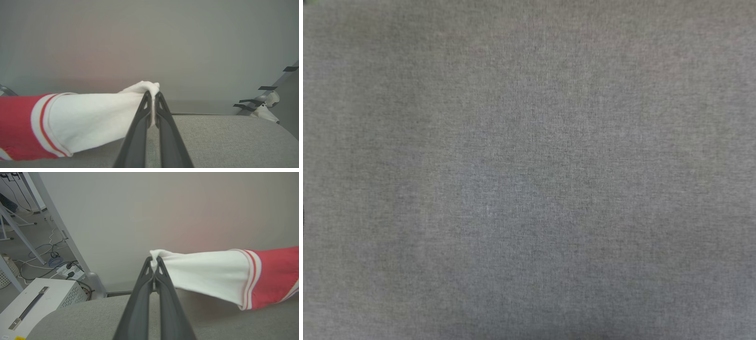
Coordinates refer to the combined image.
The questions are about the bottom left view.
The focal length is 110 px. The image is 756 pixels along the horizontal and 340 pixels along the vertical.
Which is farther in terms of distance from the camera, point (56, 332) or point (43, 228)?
point (43, 228)

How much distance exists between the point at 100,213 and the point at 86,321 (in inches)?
11.19

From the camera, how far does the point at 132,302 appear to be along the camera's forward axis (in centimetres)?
6.3

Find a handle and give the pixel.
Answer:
(30, 305)

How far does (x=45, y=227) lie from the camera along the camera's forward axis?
5.146ft

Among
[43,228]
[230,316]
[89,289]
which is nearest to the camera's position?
[230,316]

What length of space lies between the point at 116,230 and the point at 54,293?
45.5 centimetres

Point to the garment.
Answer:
[210, 274]

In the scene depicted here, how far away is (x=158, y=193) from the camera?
1.018 ft

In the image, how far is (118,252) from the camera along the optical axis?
0.433 metres

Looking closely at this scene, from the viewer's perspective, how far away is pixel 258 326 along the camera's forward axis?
205 mm

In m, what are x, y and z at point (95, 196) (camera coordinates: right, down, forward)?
(-0.147, -0.152, 0.310)

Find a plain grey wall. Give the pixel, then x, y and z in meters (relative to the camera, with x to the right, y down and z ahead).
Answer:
(163, 207), at (0.043, -0.131, 0.334)

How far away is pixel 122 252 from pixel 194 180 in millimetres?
320

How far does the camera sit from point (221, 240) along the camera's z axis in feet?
1.360

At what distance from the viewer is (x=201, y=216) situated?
356mm

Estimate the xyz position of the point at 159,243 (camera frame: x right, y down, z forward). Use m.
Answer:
(0.038, -0.030, 0.412)

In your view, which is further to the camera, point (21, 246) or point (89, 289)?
point (21, 246)

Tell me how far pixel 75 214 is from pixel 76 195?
2.17 inches

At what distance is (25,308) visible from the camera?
0.459 metres
